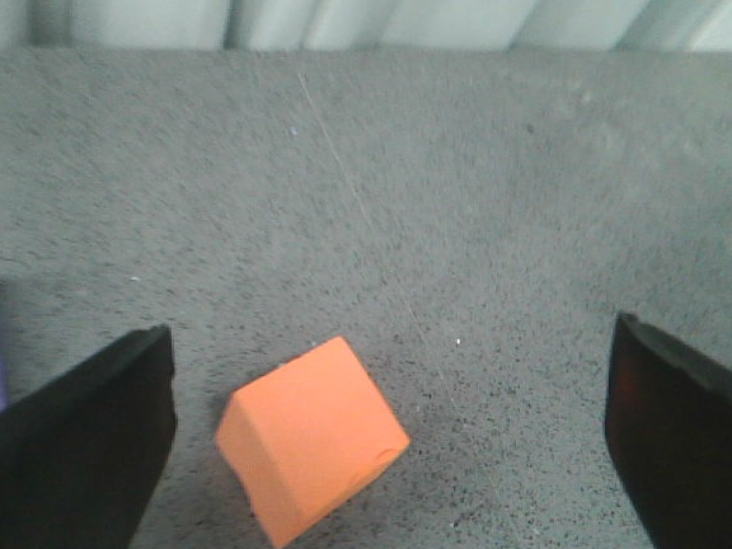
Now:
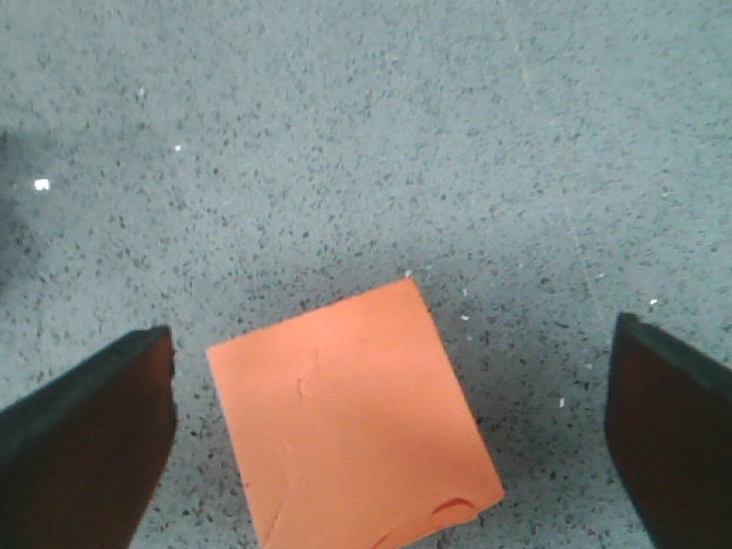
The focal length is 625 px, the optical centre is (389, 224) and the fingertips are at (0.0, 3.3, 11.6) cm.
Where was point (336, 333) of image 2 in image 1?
[304, 373]
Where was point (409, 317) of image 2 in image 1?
[344, 356]
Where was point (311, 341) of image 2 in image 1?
[292, 379]
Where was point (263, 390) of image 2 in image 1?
[274, 408]
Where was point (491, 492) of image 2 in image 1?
[403, 441]
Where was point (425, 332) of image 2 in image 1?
[354, 363]
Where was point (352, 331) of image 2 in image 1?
[313, 370]
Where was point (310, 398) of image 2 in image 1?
[297, 410]
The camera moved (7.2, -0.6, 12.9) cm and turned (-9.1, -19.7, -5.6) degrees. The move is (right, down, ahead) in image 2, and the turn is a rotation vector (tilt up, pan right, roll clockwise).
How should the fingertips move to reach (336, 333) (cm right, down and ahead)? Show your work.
Match in image 1: (304, 373)
Lens distortion: small
Corrected for the turn = (304, 373) rotated by (9.1, 19.7, 5.6) degrees = (512, 273)
Parallax in x = 512 - 336 = 176 px
Pixels from centre = 512 - 389 = 123 px
Depth = (focal length * move right - pixels from centre * move ahead) / parallax = (625 * 7.2 - 123 * 12.9) / 176 = (4500 - 1586.7) / 176 = 2913.3 / 176 = 16.6 cm
Right of the camera = (x - centre x) * depth / focal length = (336 - 389) * 16.6 / 625 = -1.4 cm
Down from the camera = (y - centre y) * depth / focal length = (333 - 224) * 16.6 / 625 = 2.9 cm
From the fingertips = (right, down, depth) - fingertips = (-1.4, 2.9, 16.6) - (0.0, 3.3, 11.6) = (-1.4, -0.4, 5.0) cm
Between the fingers? no
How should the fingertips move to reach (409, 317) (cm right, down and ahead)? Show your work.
Match in image 1: (344, 356)
Lens distortion: small
Corrected for the turn = (344, 356) rotated by (9.1, 19.7, 5.6) degrees = (554, 262)
Parallax in x = 554 - 409 = 145 px
Pixels from centre = 554 - 389 = 165 px
Depth = (focal length * move right - pixels from centre * move ahead) / parallax = (625 * 7.2 - 165 * 12.9) / 145 = (4500 - 2128.5) / 145 = 2371.5 / 145 = 16.4 cm
Right of the camera = (x - centre x) * depth / focal length = (409 - 389) * 16.4 / 625 = 0.5 cm
Down from the camera = (y - centre y) * depth / focal length = (317 - 224) * 16.4 / 625 = 2.4 cm
From the fingertips = (right, down, depth) - fingertips = (0.5, 2.4, 16.4) - (0.0, 3.3, 11.6) = (0.5, -0.9, 4.8) cm
Between the fingers? no
